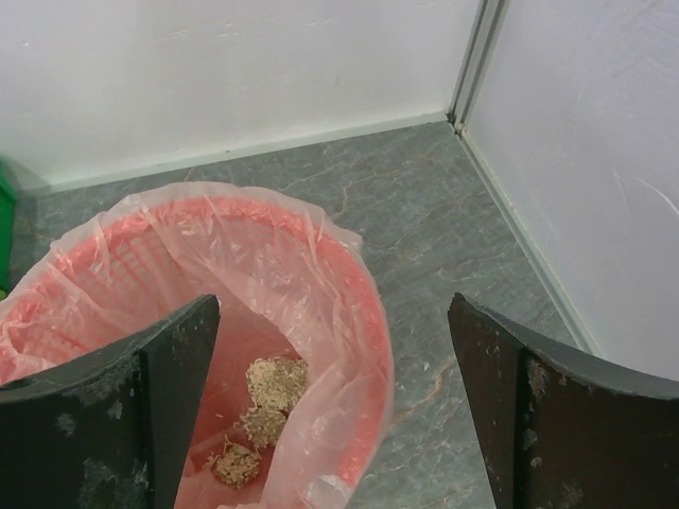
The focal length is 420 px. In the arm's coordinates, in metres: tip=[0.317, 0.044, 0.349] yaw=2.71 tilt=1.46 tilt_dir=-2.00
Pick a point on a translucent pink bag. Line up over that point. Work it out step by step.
Translucent pink bag: at (286, 273)
Where the gripper would land: (337, 394)
Offset right in the picture ≈ -0.040 m
Offset up in the picture ≈ 0.106 m
Picture right, in the arm's axes = (cos(yaw), sin(yaw)) = (cos(2.71), sin(2.71)) = (-0.908, 0.418)
Picture up, in the arm's axes = (-sin(yaw), cos(yaw)) = (-0.418, -0.908)
Move = offset right × picture right + offset up × picture up = -0.040 × (-0.908, 0.418) + 0.106 × (-0.418, -0.908) = (-0.008, -0.113) m
Goal = tip + move = (0.317, 0.044) + (-0.008, -0.113) = (0.309, -0.069) m
Length of the move = √((-0.008)² + (-0.113)²) = 0.113 m
Lined up before the move (within 0.02 m)? 0.113 ≥ 0.02, so no
